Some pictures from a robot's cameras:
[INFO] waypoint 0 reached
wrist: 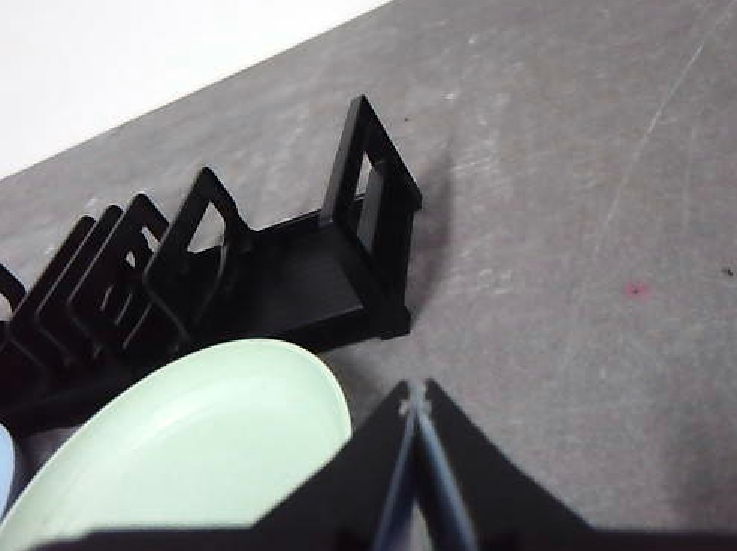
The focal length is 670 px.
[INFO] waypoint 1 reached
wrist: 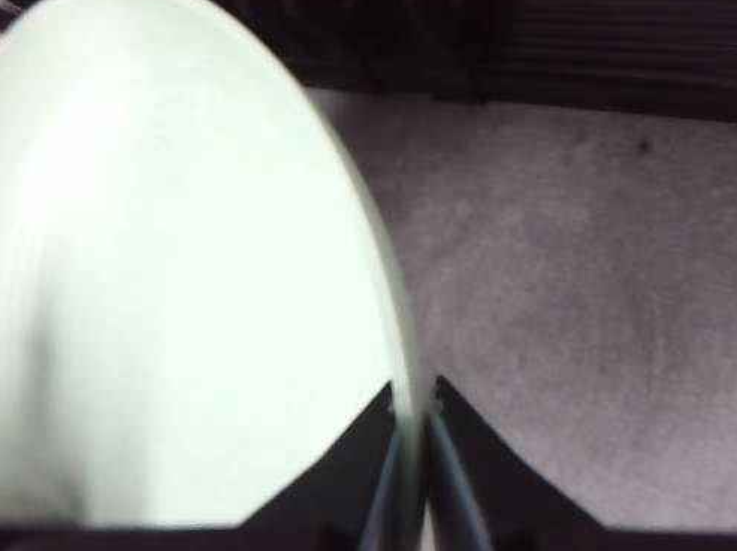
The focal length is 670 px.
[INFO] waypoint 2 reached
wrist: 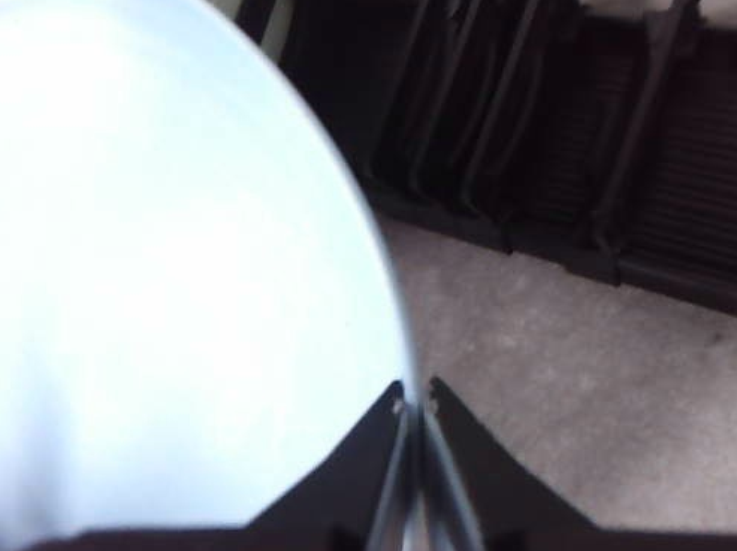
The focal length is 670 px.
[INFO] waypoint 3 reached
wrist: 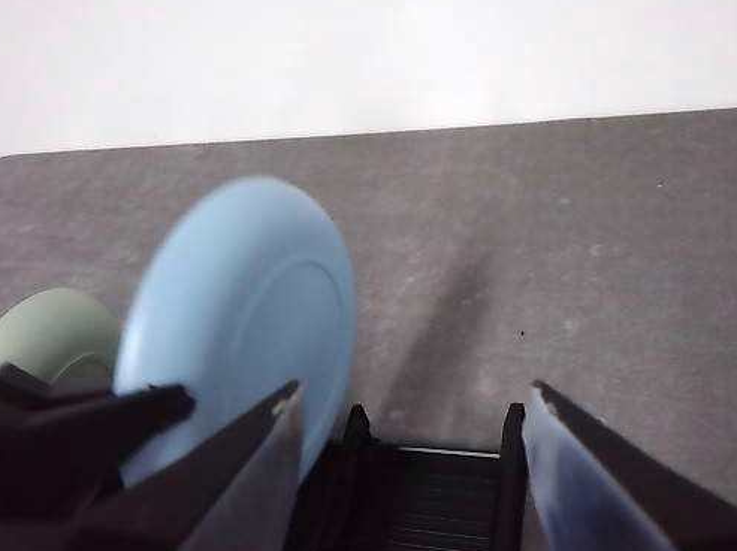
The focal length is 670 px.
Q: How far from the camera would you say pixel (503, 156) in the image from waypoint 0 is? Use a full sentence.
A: The range from the camera to pixel (503, 156) in the image from waypoint 0 is 41.5cm.
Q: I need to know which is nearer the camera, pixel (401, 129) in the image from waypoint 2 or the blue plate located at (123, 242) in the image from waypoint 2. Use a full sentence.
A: Of the two, pixel (401, 129) in the image from waypoint 2 and the blue plate located at (123, 242) in the image from waypoint 2, the one nearest the camera is the blue plate located at (123, 242) in the image from waypoint 2.
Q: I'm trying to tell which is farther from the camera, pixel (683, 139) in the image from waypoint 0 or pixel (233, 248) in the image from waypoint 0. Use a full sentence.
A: When pixel (683, 139) in the image from waypoint 0 and pixel (233, 248) in the image from waypoint 0 are compared by camera distance, the farther is pixel (233, 248) in the image from waypoint 0.
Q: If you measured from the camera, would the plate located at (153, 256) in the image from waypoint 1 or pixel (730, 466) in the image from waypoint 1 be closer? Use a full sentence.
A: When the plate located at (153, 256) in the image from waypoint 1 and pixel (730, 466) in the image from waypoint 1 are compared by distance to the camera, the closer is the plate located at (153, 256) in the image from waypoint 1.
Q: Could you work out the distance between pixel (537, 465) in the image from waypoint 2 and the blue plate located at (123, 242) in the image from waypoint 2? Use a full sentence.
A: The real-world distance between pixel (537, 465) in the image from waypoint 2 and the blue plate located at (123, 242) in the image from waypoint 2 is approximately 20.1cm.
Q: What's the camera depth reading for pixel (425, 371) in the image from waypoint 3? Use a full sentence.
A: By my estimate, pixel (425, 371) in the image from waypoint 3 is 55.5cm from the camera.
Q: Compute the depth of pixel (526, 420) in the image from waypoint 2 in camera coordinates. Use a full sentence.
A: Along the camera's viewing axis, pixel (526, 420) in the image from waypoint 2 is 30.0cm out.
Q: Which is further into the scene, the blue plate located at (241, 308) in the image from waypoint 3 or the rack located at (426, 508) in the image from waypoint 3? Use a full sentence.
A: Of the blue plate located at (241, 308) in the image from waypoint 3 and the rack located at (426, 508) in the image from waypoint 3, the one sitting further away is the rack.
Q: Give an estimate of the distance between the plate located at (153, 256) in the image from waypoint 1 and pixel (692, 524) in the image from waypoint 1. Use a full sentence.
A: The real-world distance between the plate located at (153, 256) in the image from waypoint 1 and pixel (692, 524) in the image from waypoint 1 is approximately 19.9cm.
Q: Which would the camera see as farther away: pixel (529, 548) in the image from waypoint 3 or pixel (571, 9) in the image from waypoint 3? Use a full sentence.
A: Seen from the camera, of pixel (529, 548) in the image from waypoint 3 and pixel (571, 9) in the image from waypoint 3 the further one is pixel (571, 9) in the image from waypoint 3.
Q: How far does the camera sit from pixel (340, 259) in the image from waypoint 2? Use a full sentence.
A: Relative to the camera, pixel (340, 259) in the image from waypoint 2 sits at a depth of 15.0cm.
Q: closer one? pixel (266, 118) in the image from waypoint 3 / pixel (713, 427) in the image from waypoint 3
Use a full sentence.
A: Comparing pixel (266, 118) in the image from waypoint 3 with pixel (713, 427) in the image from waypoint 3, the nearer to the camera is pixel (713, 427) in the image from waypoint 3.
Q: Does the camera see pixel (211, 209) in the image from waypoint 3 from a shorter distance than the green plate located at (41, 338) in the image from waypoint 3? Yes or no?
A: yes
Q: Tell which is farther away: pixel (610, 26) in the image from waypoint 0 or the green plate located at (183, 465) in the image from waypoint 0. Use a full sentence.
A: In terms of distance to the camera, between pixel (610, 26) in the image from waypoint 0 and the green plate located at (183, 465) in the image from waypoint 0 the larger belongs to pixel (610, 26) in the image from waypoint 0.
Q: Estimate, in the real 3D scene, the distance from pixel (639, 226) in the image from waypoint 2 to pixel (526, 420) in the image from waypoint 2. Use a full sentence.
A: The straight-line distance between pixel (639, 226) in the image from waypoint 2 and pixel (526, 420) in the image from waypoint 2 is 9.9cm.
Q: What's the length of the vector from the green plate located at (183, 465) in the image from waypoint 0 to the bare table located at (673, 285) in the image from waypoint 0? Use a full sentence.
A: The green plate located at (183, 465) in the image from waypoint 0 and the bare table located at (673, 285) in the image from waypoint 0 are 23.2cm apart.
